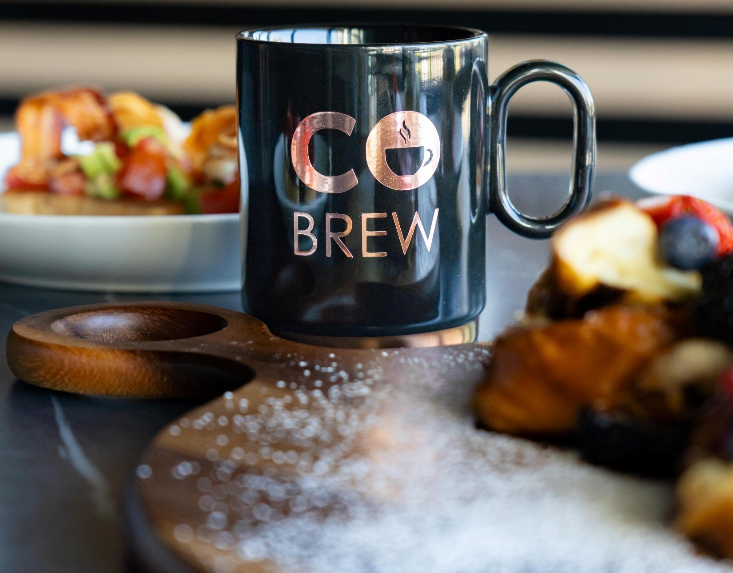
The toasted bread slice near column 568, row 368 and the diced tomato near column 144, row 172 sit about 31.2 cm from each other.
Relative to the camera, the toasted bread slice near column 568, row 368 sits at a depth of 39.1 cm.
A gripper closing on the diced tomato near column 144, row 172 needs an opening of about 2.0 cm.
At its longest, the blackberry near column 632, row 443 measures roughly 2.7 cm.
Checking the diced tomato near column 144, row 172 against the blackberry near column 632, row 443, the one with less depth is the blackberry.
